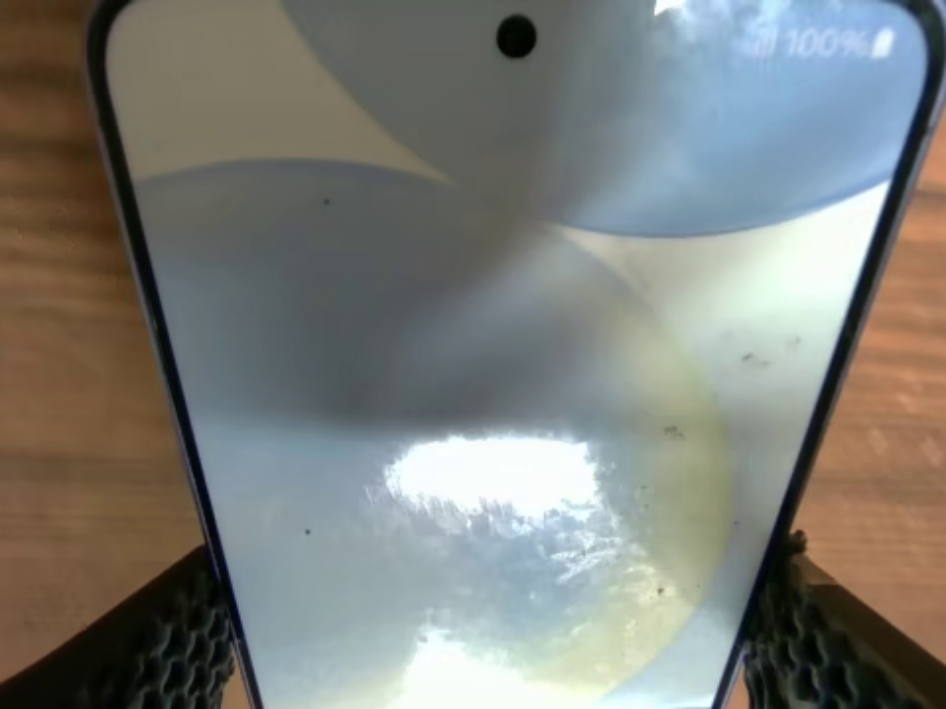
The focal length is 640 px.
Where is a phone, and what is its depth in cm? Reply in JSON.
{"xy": [511, 217], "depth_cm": 6.3}
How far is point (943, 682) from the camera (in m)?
0.063
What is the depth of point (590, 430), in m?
0.074
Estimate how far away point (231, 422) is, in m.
0.075
